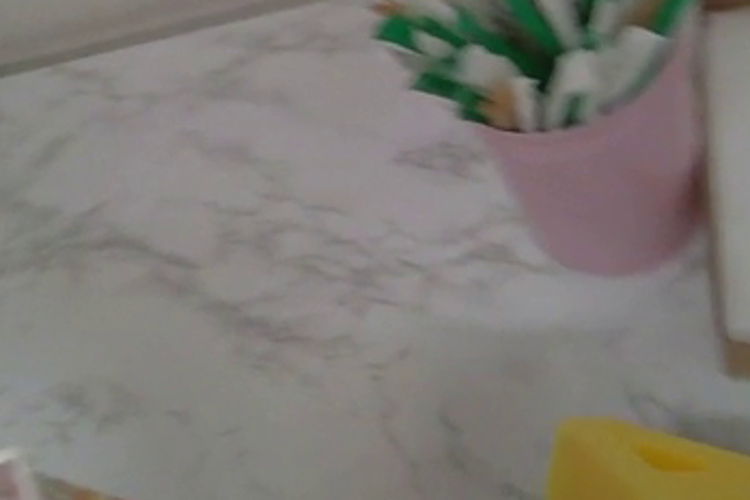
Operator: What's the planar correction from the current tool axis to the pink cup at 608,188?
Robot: 165 mm to the right, 133 mm down
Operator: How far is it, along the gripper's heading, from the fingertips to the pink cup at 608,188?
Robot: 290 mm
